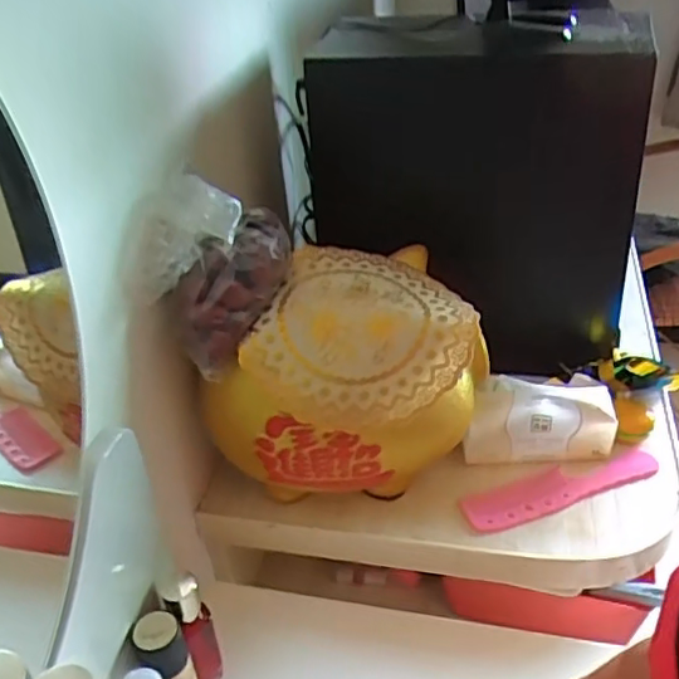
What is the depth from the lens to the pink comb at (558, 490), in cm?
68.6
